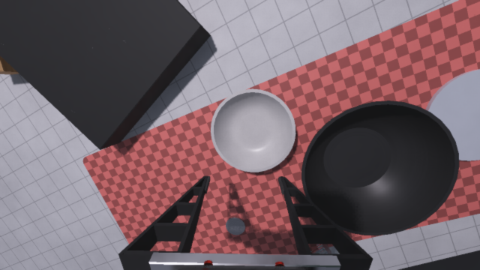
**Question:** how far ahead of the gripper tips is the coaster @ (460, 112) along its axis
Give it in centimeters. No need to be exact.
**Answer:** 4 cm.

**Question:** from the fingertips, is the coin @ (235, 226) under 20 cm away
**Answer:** Yes.

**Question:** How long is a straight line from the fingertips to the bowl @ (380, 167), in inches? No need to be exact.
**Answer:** 6 in.

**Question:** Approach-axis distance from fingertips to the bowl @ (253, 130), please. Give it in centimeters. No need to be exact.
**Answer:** 5 cm.

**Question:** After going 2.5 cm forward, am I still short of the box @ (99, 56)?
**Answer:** Yes.

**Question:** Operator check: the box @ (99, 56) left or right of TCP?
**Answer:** Left.

